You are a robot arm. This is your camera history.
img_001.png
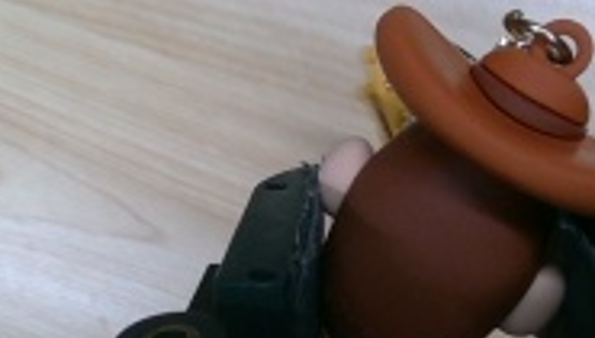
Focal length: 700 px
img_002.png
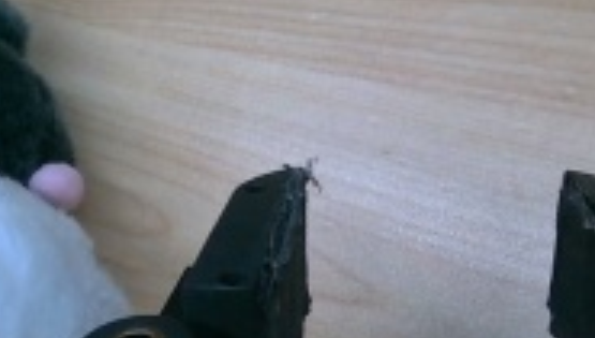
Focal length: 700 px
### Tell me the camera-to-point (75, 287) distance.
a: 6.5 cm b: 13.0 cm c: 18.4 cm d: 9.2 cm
d

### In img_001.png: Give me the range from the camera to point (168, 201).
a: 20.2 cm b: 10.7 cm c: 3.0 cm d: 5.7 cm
a

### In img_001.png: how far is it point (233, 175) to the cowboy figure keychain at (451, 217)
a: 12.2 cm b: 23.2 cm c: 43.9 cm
a

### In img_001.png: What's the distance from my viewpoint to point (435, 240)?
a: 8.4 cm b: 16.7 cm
a

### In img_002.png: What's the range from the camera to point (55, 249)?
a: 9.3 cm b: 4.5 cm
a

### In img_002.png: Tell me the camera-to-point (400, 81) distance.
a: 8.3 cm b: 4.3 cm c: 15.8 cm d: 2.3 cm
c

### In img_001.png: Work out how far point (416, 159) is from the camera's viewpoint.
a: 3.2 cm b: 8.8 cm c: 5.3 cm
b

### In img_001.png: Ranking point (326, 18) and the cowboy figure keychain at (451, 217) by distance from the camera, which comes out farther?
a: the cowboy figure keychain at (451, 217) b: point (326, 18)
b

